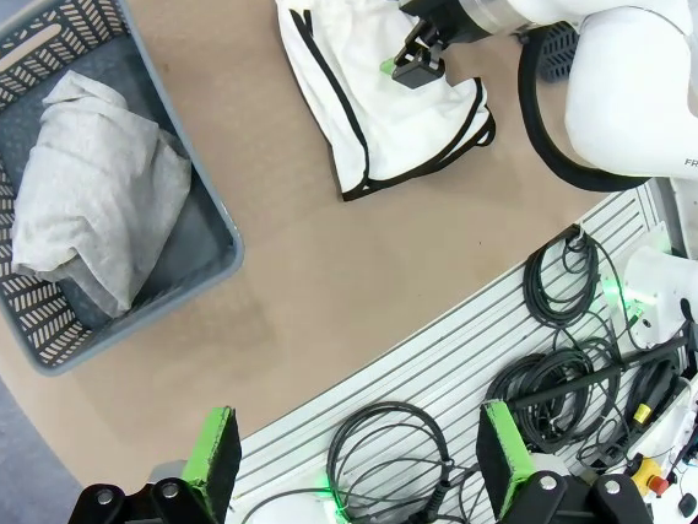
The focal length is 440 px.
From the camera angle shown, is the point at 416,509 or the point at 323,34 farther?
the point at 416,509

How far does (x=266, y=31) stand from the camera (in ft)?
1.47

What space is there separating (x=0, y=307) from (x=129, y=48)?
30.3 cm

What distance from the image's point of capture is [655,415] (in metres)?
0.83

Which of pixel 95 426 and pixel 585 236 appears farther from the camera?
pixel 585 236

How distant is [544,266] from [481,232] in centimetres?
26.2

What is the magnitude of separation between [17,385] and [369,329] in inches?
17.47

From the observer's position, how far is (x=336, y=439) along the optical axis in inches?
25.77

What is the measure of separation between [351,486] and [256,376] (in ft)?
1.06

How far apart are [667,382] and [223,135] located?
103.7cm

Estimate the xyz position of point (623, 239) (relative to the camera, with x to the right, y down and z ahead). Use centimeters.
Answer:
(54.6, -4.6, 76.4)

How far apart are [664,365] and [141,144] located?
1080mm

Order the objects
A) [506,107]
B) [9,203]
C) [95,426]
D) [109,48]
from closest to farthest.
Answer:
[9,203] < [109,48] < [95,426] < [506,107]

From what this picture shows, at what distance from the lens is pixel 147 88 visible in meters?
0.42

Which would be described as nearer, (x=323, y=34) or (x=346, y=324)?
(x=323, y=34)

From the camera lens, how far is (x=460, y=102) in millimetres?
464

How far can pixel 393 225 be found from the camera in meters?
0.50

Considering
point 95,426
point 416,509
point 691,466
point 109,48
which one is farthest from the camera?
point 691,466

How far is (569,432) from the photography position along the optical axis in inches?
29.34

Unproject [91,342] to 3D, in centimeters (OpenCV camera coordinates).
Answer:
(-23.5, 7.3, 35.2)

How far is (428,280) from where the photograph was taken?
0.52 metres

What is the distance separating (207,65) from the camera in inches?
17.23

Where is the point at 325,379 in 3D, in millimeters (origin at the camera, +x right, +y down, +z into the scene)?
(-27, 137, 506)
